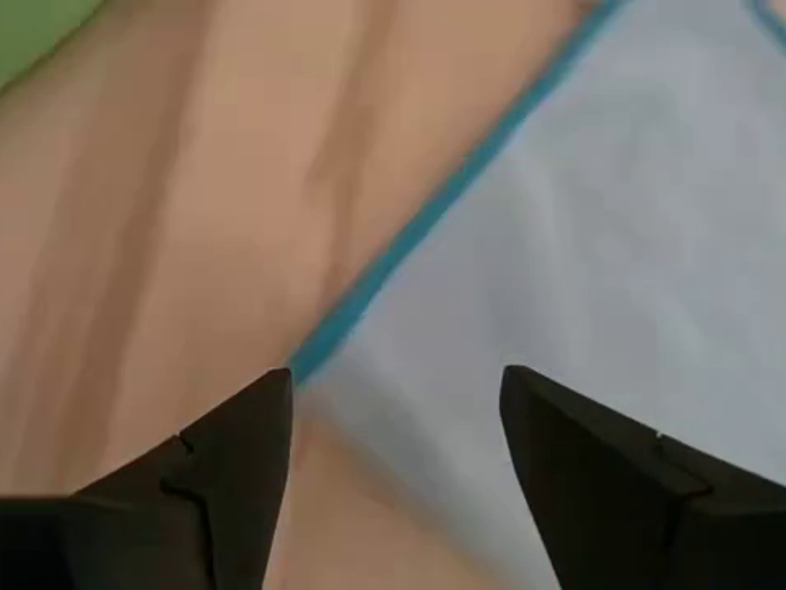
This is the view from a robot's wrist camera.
**tool tip to the cloth at pixel [627, 256], distance please**
~3.7 in

